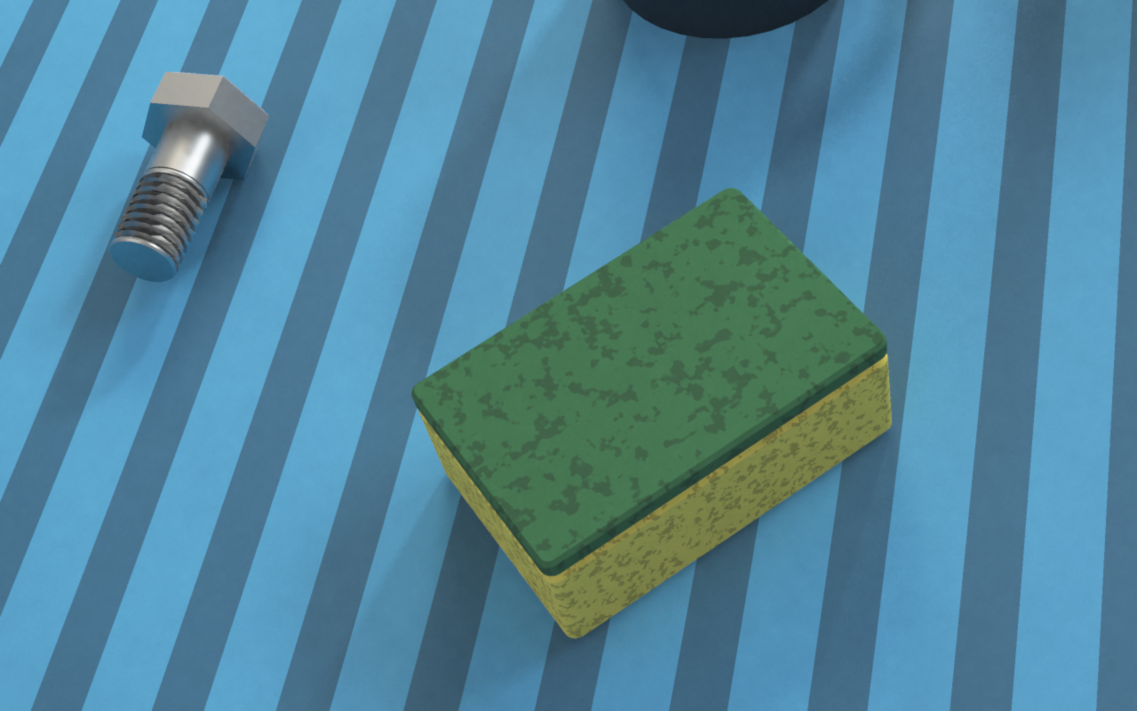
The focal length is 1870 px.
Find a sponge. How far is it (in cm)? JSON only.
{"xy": [656, 408], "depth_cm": 42.3}
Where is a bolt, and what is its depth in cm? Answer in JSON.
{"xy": [185, 168], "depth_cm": 51.2}
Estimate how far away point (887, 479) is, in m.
0.45
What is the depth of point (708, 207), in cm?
45.4
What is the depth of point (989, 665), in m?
0.41
